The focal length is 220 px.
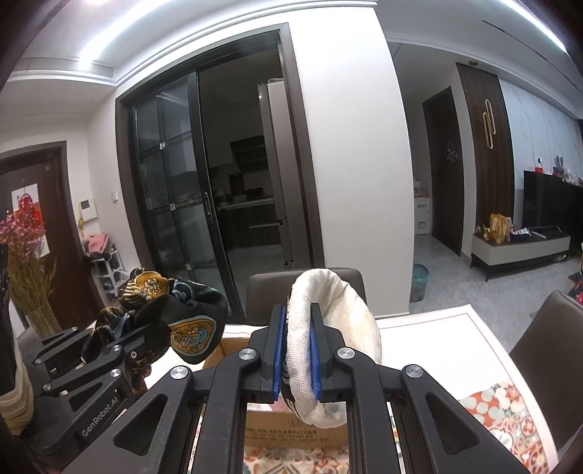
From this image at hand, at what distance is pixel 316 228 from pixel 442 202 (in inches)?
94.43

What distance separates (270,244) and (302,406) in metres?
3.443

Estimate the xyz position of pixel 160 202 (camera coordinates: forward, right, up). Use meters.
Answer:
(1.544, -1.075, 0.388)

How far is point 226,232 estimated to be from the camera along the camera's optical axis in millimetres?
3457

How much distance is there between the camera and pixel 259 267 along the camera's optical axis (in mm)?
2875

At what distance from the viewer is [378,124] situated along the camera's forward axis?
3.514 feet

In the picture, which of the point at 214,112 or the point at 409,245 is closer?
the point at 409,245

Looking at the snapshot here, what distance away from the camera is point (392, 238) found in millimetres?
1296

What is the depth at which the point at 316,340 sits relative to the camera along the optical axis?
0.088 metres

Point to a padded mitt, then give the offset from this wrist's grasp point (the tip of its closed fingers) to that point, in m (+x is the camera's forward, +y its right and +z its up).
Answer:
(356, 325), offset (-0.008, 0.034, -0.006)

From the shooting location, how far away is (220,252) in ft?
5.211

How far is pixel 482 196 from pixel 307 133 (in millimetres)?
1996

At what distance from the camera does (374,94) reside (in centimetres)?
100.4

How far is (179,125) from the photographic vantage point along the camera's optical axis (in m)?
1.300

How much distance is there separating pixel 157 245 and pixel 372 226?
170.7 centimetres

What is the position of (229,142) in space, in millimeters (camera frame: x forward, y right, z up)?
(3160, -1033, 1716)

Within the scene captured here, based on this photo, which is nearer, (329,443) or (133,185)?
(329,443)

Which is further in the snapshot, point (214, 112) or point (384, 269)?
point (214, 112)
